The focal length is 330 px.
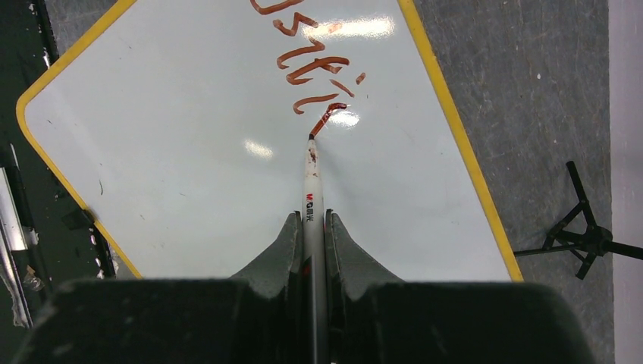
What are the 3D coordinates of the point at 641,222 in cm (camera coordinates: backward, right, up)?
(-52.9, 52.2, -6.5)

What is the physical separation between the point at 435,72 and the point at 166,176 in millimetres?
181

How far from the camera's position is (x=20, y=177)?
267 mm

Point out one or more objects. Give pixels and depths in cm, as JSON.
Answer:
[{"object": "marker", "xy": [311, 178], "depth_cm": 15.4}, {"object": "whiteboard", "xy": [181, 166], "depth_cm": 21.8}]

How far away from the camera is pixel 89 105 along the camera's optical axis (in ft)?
0.708

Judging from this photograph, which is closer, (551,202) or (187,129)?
(187,129)

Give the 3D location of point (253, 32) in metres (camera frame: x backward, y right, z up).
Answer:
(-0.167, -0.034, 0.077)

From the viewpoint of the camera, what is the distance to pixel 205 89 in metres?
0.189

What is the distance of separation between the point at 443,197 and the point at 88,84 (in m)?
0.230

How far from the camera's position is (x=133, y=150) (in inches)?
8.77

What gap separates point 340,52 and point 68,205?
0.887 ft

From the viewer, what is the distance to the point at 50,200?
10.85 inches

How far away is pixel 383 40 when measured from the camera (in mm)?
153

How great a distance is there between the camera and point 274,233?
220 millimetres

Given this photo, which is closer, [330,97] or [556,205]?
[330,97]

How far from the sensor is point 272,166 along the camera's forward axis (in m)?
0.199

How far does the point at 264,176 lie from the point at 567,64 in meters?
0.499

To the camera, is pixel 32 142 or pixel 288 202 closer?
pixel 288 202
